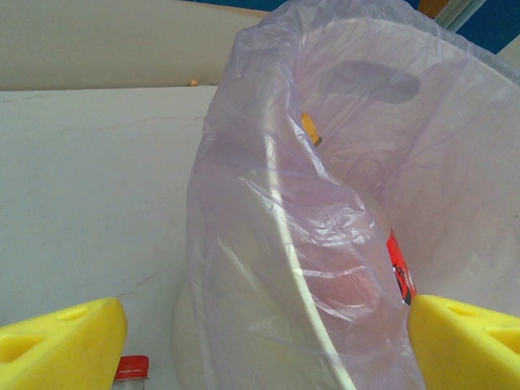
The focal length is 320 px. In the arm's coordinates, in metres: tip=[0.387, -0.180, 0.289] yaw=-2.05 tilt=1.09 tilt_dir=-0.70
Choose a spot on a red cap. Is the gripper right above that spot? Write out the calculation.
Red cap: pixel (132, 367)
Going straight down, the gripper lands at: (265, 313)
Offset right in the picture ≈ -0.024 m
Offset up in the picture ≈ 0.008 m (as if seen from straight overhead; perspective puts the point's pixel below the landing spot)
Picture right, in the arm's axes = (cos(yaw), sin(yaw)) = (cos(-2.05), sin(-2.05)) = (-0.461, -0.887)
Picture up, in the arm's axes = (-sin(yaw), cos(yaw)) = (0.887, -0.461)
Move = offset right × picture right + offset up × picture up = -0.024 × (-0.461, -0.887) + 0.008 × (0.887, -0.461) = (0.018, 0.018) m
New position = tip + move = (0.387, -0.180) + (0.018, 0.018) = (0.405, -0.162) m
Length of the move = √(0.018² + 0.018²) = 0.025 m
Lined up (within 0.02 m)? 0.025 ≥ 0.02, so no
